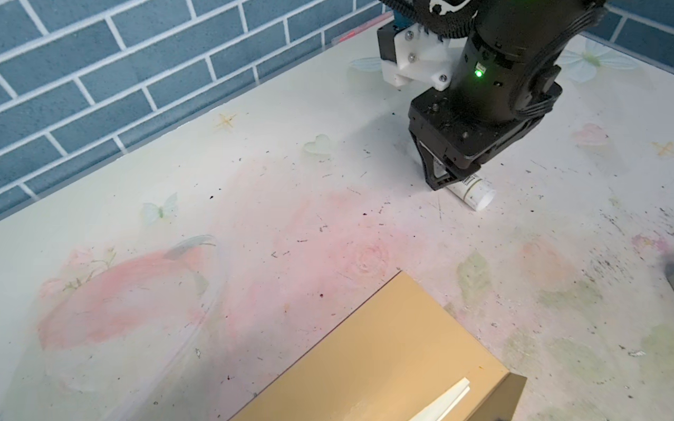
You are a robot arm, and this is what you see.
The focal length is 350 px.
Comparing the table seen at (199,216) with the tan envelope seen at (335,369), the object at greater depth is the table.
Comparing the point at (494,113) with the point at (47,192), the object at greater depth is the point at (47,192).
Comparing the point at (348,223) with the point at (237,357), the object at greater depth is the point at (348,223).
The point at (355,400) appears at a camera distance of 26.9 centimeters.
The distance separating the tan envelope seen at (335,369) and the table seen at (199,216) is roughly 21.4 centimeters.
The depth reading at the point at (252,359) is 29.0 centimeters.
